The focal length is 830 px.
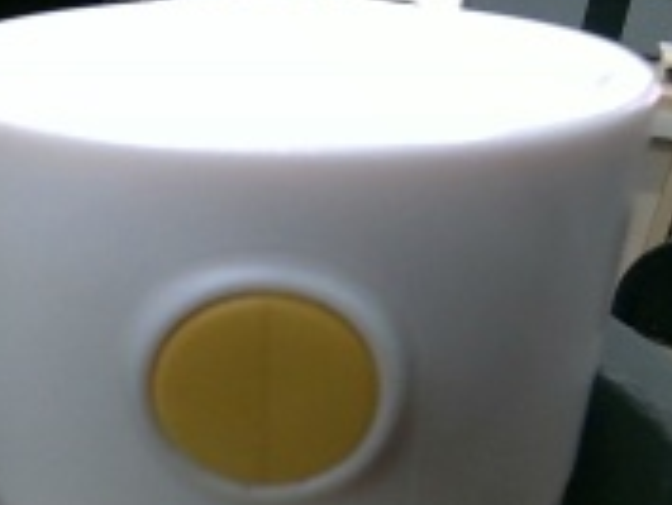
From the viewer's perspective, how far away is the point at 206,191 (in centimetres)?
5.1

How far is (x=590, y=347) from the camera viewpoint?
72 millimetres

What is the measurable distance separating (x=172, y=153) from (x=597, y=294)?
0.120 ft

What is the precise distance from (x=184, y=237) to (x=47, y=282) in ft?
0.037

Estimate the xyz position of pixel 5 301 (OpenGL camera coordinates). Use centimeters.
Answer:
(-2.4, -0.4, -5.8)

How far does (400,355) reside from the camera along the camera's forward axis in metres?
0.057

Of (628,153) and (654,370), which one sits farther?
(654,370)

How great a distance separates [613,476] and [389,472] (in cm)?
3.0

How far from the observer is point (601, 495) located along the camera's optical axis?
0.084 m

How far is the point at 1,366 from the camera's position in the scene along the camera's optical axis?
0.060 metres

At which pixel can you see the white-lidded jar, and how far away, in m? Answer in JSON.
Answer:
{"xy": [282, 385], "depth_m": 0.056}

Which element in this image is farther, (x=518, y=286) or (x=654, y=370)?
(x=654, y=370)

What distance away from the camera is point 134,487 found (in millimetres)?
59

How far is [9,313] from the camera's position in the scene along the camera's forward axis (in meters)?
0.058

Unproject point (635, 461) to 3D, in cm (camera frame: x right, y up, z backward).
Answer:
(2.6, -1.9, -7.9)

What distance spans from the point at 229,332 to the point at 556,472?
3.6 cm

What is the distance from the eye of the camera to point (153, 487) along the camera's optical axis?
5.9 centimetres

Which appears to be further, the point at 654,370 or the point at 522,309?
the point at 654,370
